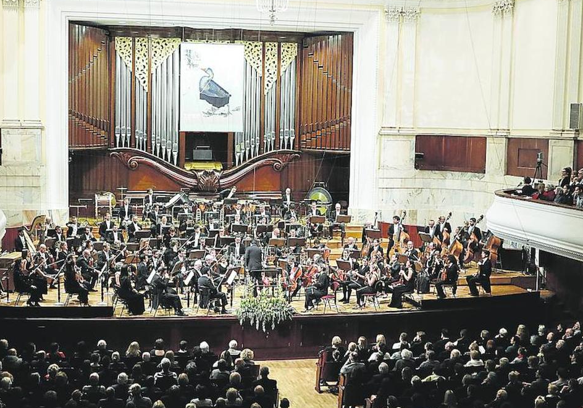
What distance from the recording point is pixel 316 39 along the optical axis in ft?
83.9

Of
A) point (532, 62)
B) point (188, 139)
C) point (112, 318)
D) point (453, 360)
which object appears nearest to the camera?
point (453, 360)

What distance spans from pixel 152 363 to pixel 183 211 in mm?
9052

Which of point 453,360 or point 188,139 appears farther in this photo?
point 188,139

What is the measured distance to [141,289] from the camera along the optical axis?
15.8 meters

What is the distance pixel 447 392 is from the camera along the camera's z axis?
34.9ft

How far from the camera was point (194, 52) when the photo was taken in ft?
80.2

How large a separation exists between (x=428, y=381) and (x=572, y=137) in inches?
403

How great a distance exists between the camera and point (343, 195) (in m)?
26.3

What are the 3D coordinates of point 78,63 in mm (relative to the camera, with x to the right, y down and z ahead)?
(-6043, -3999, 23460)

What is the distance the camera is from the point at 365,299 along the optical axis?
1700 centimetres

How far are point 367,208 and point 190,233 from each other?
7500 millimetres

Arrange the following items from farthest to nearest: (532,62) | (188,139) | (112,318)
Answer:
1. (188,139)
2. (532,62)
3. (112,318)

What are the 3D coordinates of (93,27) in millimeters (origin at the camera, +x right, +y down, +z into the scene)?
(-5742, -5123, 23992)

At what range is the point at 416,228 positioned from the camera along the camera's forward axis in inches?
905

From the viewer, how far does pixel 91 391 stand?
1055 centimetres

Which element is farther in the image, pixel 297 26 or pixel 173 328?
pixel 297 26

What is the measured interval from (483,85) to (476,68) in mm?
584

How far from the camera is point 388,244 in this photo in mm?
20589

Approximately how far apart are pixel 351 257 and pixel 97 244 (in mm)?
5180

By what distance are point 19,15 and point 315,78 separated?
8.93 meters

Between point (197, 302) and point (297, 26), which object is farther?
point (297, 26)

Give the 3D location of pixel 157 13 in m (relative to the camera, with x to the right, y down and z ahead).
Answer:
(-3.65, -5.19, 22.61)
